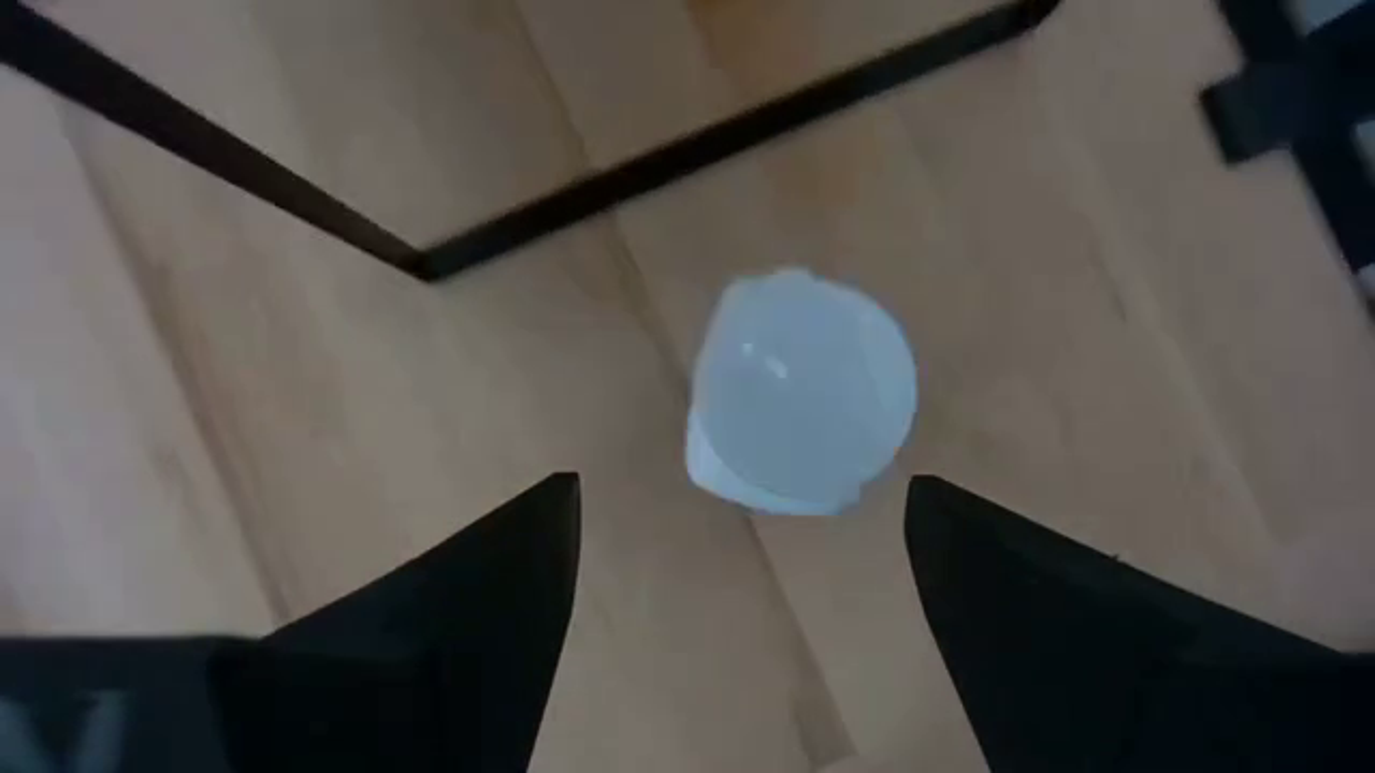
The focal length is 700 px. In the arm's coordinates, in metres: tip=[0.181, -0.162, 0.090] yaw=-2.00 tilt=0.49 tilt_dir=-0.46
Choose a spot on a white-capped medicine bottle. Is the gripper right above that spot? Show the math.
White-capped medicine bottle: pixel (800, 391)
Going straight down, the gripper lands at: (746, 511)
Offset right in the picture ≈ 0.009 m
Offset up in the picture ≈ 0.021 m
Picture right, in the arm's axes = (cos(yaw), sin(yaw)) = (cos(-2.00), sin(-2.00)) = (-0.416, -0.909)
Picture up, in the arm's axes = (-sin(yaw), cos(yaw)) = (0.909, -0.416)
Move = offset right × picture right + offset up × picture up = 0.009 × (-0.416, -0.909) + 0.021 × (0.909, -0.416) = (0.015, -0.017) m
Target = tip + move = (0.181, -0.162) + (0.015, -0.017) = (0.196, -0.179) m
Length of the move = √(0.015² + (-0.017)²) = 0.023 m
Lined up (within 0.02 m)? 0.023 ≥ 0.02, so no
